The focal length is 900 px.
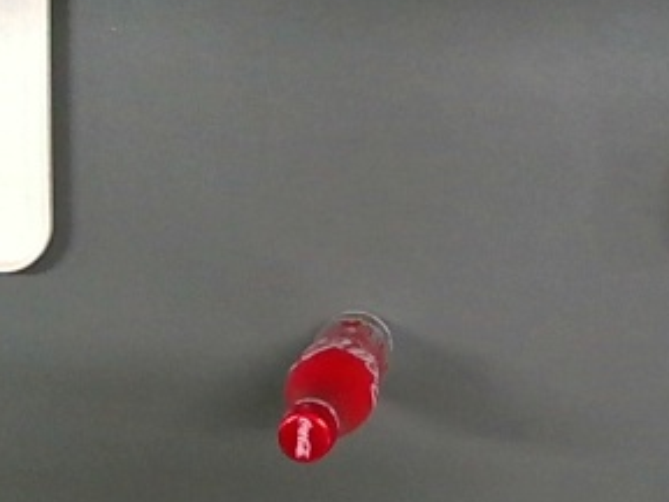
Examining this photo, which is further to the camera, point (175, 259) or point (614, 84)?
point (175, 259)

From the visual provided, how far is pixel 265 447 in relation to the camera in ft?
2.14

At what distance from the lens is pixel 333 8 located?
60.5 cm

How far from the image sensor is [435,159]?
607mm

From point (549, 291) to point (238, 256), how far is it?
0.711 ft

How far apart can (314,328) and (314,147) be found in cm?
12.6

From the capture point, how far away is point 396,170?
2.008 feet

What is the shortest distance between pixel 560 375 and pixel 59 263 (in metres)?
0.36

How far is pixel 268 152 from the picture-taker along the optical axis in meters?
0.62

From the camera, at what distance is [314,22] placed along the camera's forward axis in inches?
23.93

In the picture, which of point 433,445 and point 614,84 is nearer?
point 614,84

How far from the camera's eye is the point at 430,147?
60.6cm

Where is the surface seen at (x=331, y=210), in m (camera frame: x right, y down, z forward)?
(-0.001, -0.028, 0.623)

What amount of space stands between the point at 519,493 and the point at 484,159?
0.24 meters

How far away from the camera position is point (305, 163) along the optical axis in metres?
0.62

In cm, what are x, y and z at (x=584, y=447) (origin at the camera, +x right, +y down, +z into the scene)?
(17.7, 14.0, 61.6)

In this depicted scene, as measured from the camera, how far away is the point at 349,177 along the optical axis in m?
0.62

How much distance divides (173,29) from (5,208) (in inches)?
6.70

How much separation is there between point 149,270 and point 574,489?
0.34m

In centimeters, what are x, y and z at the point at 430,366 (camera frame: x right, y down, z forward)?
(6.9, 8.1, 62.6)
